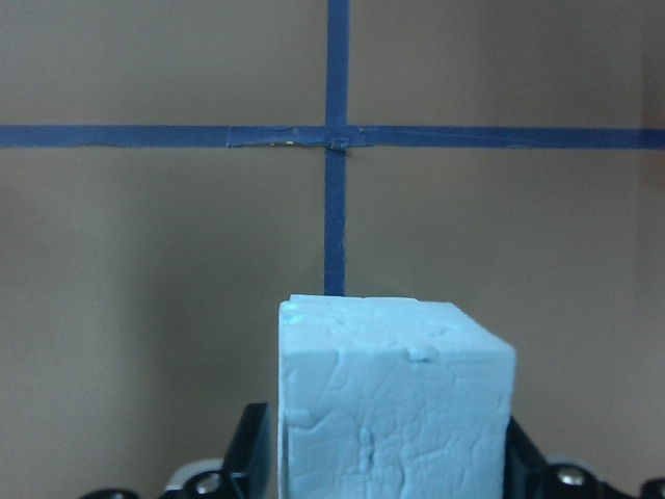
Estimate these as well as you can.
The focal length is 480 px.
viewer distance to the spot at (432, 49) = 0.23 metres
the spot at (288, 360) compared to the spot at (382, 270), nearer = the spot at (288, 360)
line length the spot at (173, 397) to the spot at (447, 163) = 0.17 metres
